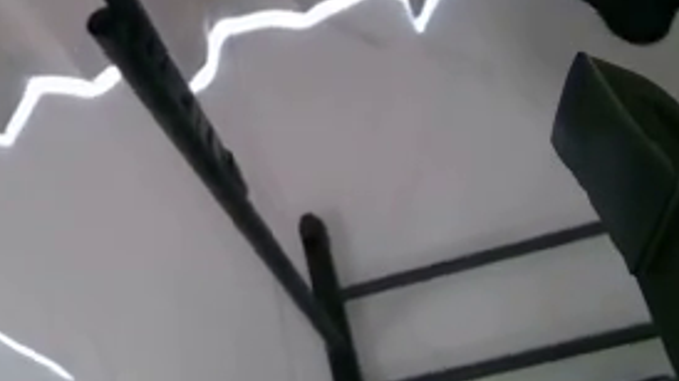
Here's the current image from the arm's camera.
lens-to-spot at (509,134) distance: 124 cm.
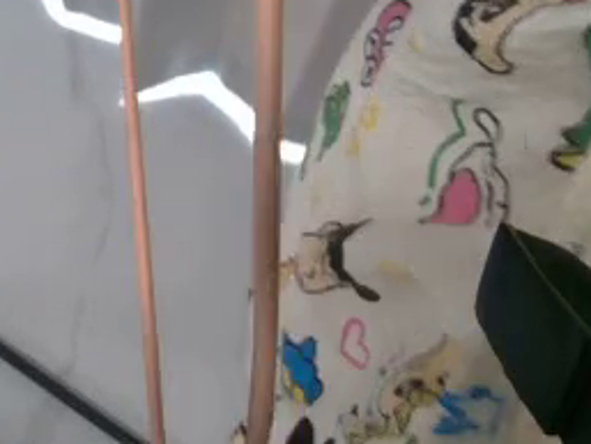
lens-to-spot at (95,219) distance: 113 cm.
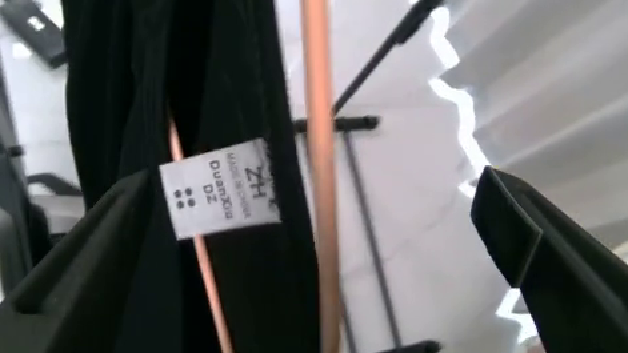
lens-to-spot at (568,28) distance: 125 cm.
